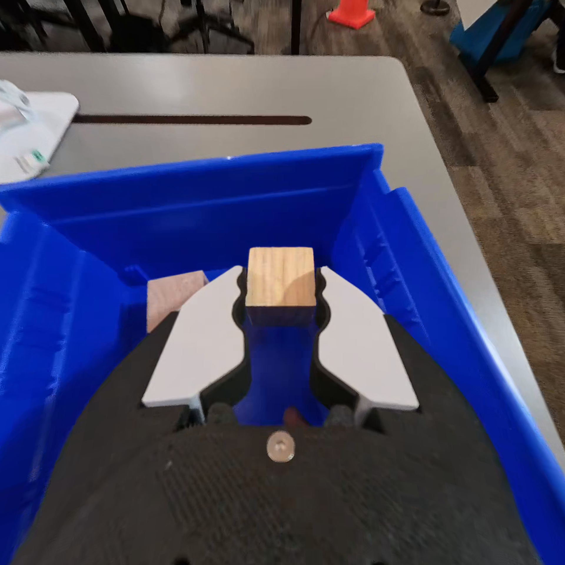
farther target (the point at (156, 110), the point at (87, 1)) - The point at (87, 1).
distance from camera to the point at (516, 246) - 1066 mm.
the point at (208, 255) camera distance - 197 mm.
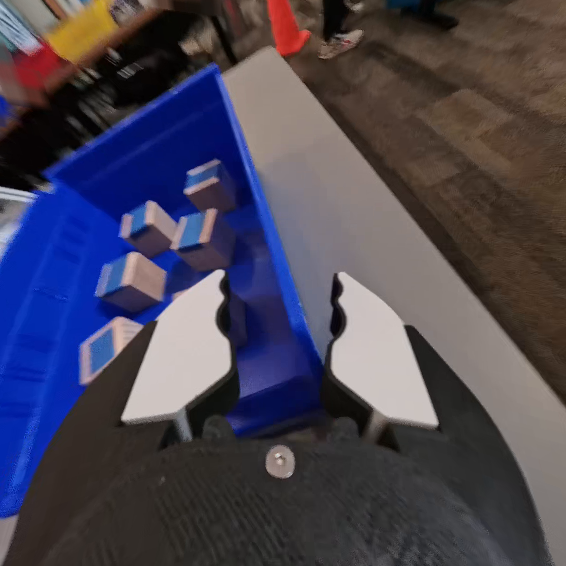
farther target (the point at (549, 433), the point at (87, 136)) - The point at (87, 136).
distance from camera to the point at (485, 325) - 145 mm.
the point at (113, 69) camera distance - 1386 mm.
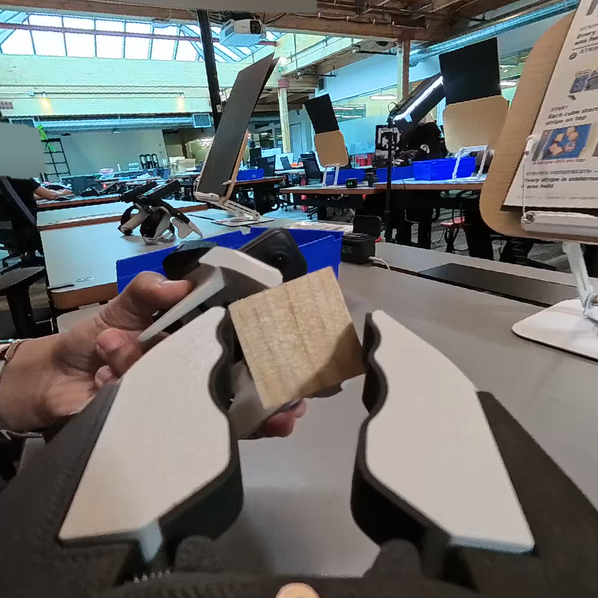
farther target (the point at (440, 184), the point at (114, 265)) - The point at (440, 184).
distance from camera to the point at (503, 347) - 446 mm.
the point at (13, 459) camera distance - 1176 mm.
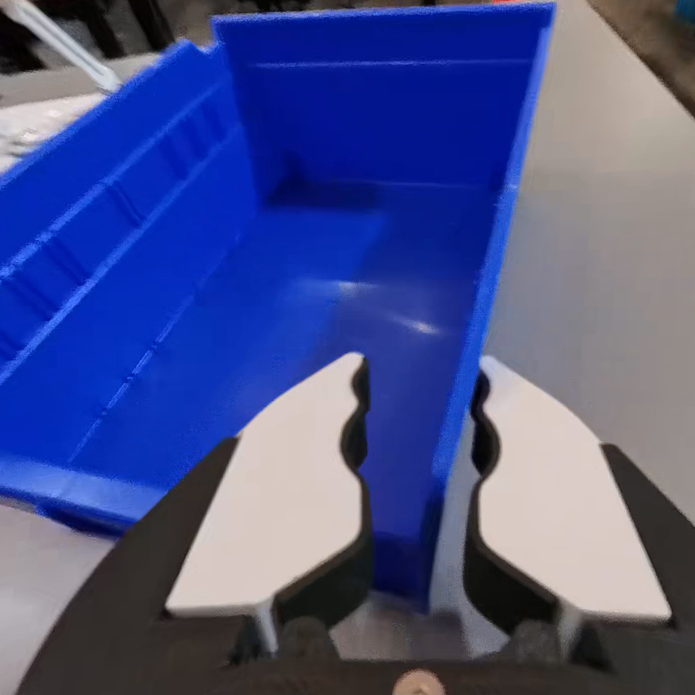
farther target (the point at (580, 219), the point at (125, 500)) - The point at (580, 219).
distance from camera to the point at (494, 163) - 308 mm.
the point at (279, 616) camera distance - 63 mm.
